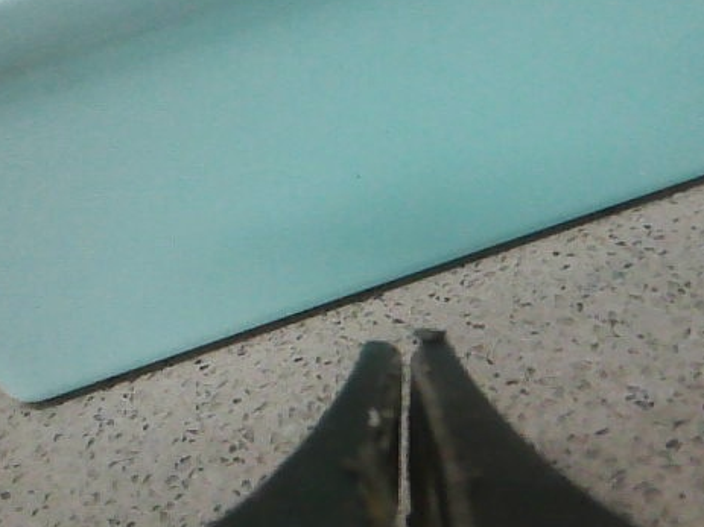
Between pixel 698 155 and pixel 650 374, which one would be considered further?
pixel 698 155

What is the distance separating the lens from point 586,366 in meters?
0.169

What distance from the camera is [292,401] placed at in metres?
0.185

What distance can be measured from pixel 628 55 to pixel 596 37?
10mm

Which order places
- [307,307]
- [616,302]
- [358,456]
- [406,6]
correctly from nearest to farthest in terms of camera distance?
[358,456], [406,6], [616,302], [307,307]

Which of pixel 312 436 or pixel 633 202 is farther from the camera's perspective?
pixel 633 202

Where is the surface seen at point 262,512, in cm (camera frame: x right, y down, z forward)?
(-0.8, 2.1, 6.7)

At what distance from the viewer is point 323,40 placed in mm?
150

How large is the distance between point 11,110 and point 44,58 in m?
0.013

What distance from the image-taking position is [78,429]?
19.8 centimetres

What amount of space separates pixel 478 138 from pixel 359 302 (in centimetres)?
5.8

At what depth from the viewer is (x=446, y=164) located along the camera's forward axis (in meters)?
0.177

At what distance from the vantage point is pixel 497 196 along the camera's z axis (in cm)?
18.6

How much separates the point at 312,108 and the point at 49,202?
0.059 m

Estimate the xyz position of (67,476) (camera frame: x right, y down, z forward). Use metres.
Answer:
(-0.067, 0.050, 0.187)

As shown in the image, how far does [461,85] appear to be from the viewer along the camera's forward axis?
0.162 m

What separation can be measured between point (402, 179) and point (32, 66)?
8.1cm

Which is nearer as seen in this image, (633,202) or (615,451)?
(615,451)

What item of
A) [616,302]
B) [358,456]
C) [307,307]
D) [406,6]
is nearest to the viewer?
[358,456]

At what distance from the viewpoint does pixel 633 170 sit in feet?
0.618

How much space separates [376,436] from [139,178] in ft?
0.333

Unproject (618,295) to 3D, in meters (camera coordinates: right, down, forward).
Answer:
(0.065, 0.008, 0.182)

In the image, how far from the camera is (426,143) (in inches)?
6.73
